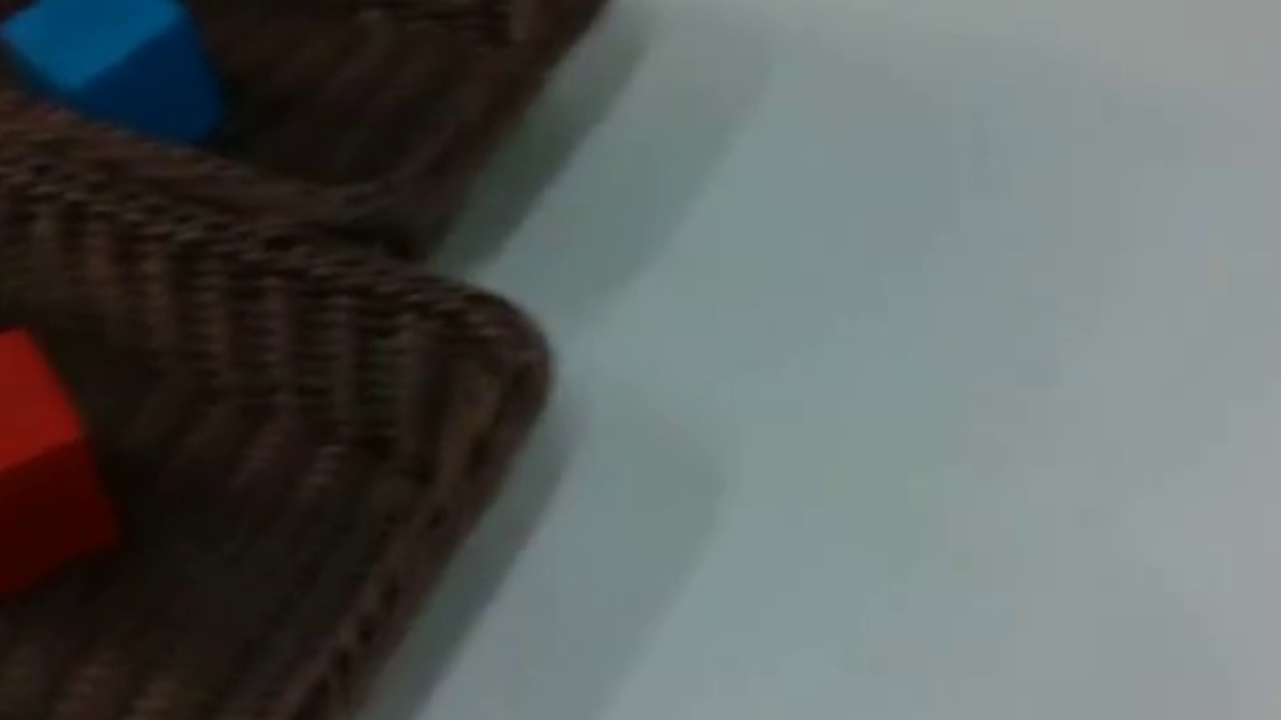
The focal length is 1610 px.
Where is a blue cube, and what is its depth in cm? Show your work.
Location: (107, 43)
Opposite edges: (68, 105), (191, 21)
Apparent size = sqrt((191 - 68)^2 + (105 - 21)^2) = 149 px
Real size ≈ 5.3 cm
Depth = focal length * real size / apparent size = 1610 * 5.3 / 149 = 57.3 cm
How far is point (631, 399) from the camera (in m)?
0.529
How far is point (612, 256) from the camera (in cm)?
57.5
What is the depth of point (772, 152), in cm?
60.7
